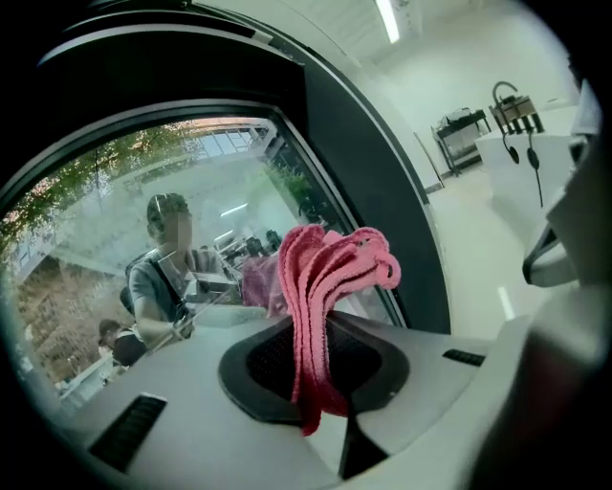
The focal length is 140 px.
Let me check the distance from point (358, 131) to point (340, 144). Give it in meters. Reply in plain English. I get 0.029 metres.
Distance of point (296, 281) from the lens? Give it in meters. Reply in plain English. About 0.093 metres from the camera.
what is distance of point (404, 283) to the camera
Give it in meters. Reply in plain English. 0.217 metres or so.
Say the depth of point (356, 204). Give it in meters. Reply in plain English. Roughly 0.206 metres.
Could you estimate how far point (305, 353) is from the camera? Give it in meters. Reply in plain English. 0.080 metres.
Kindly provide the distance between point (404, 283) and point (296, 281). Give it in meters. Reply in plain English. Best guess: 0.220 metres.
